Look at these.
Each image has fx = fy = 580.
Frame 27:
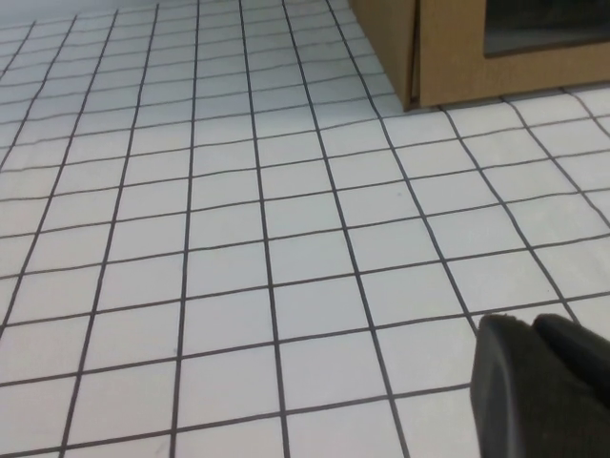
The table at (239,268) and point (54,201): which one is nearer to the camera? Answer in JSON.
{"answer": "table at (239,268)"}
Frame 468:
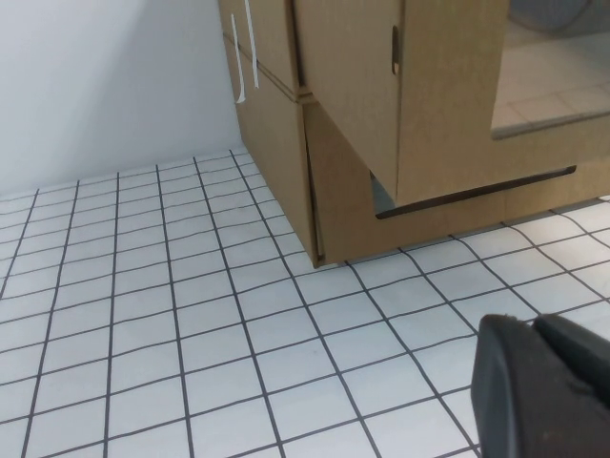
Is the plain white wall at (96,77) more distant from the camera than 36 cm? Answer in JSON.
{"answer": true}
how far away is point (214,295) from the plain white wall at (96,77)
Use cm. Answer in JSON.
{"answer_cm": 35.8}
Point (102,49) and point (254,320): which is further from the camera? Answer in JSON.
{"answer": "point (102,49)"}
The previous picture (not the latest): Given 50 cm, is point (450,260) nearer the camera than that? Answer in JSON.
{"answer": true}
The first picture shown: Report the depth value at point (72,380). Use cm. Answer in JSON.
{"answer_cm": 27.7}
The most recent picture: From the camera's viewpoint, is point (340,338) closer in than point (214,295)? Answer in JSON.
{"answer": true}
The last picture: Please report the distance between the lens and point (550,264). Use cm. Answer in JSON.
{"answer_cm": 44.0}
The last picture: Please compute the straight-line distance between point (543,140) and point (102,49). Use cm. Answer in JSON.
{"answer_cm": 54.0}
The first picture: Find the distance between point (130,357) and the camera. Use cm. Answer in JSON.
{"answer_cm": 28.5}
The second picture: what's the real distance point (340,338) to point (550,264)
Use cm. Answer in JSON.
{"answer_cm": 17.5}
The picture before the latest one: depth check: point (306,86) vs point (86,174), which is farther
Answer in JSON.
{"answer": "point (306,86)"}
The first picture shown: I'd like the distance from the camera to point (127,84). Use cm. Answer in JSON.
{"answer_cm": 51.9}
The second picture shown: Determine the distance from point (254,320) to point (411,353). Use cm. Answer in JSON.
{"answer_cm": 11.7}
